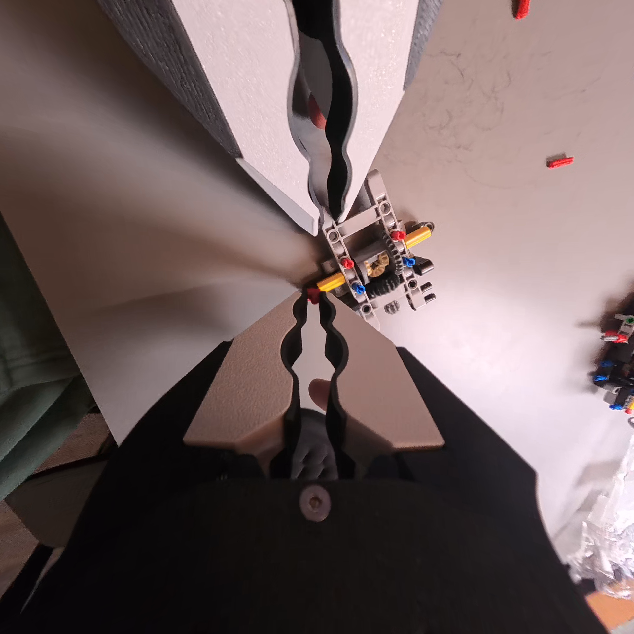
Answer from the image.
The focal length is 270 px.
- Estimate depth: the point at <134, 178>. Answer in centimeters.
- 13.1cm
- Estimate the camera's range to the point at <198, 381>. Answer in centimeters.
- 8.0cm
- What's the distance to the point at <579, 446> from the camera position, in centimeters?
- 30.3cm
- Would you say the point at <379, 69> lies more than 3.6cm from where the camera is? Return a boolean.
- true
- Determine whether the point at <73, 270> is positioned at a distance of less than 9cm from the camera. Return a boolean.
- false
